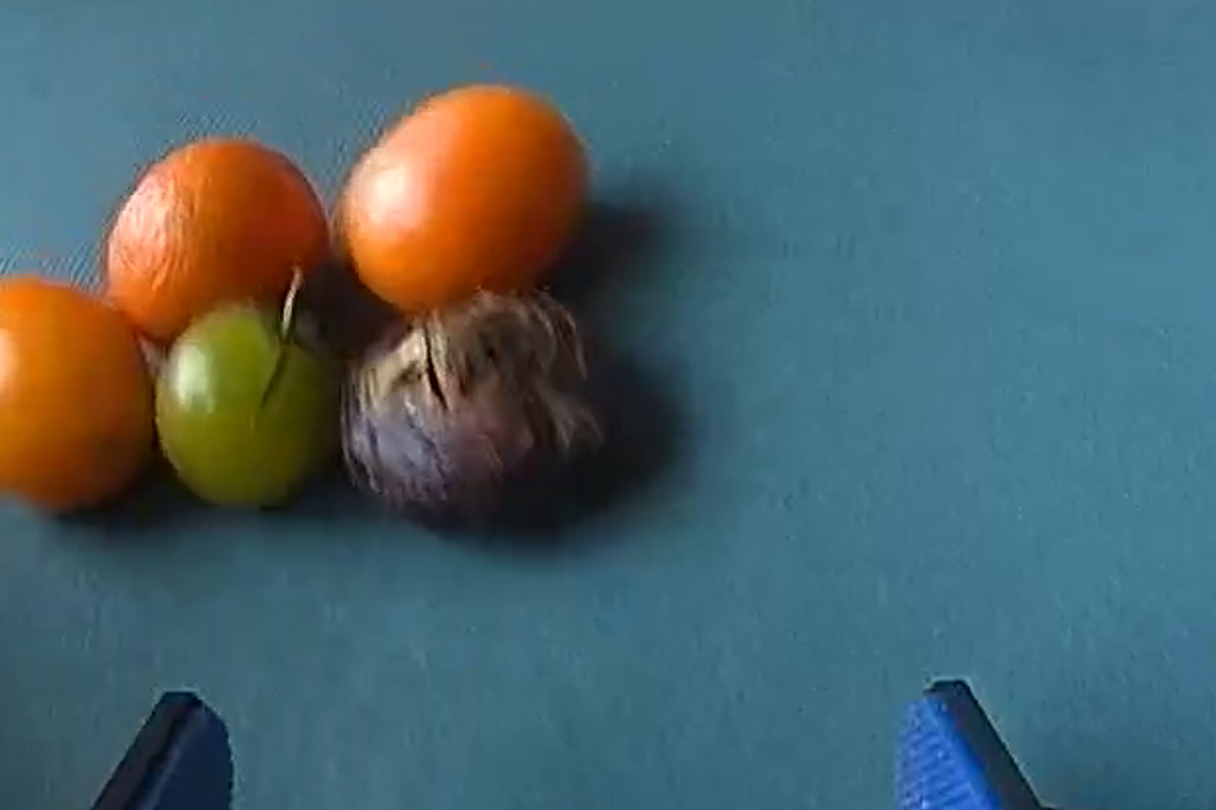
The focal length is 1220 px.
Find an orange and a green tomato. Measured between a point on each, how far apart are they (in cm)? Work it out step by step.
Orange: pixel (472, 190), depth ≈ 18.3 cm
Green tomato: pixel (241, 395), depth ≈ 17.3 cm
Offset across the image ≈ 4.5 cm
Depth offset = 18.3 - 17.3 = 1.0 cm
Total distance = √(offset across the image² + depth offset²) = √(4.5² + 1.0²) = 4.6 cm
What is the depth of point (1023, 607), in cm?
15.1
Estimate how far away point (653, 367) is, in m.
0.192
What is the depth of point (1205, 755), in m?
0.131
